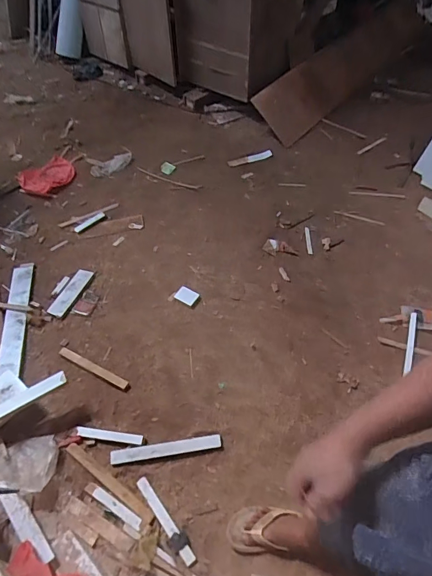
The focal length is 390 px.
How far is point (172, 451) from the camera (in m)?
1.272
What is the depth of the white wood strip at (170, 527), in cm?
116.9
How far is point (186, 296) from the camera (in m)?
1.649
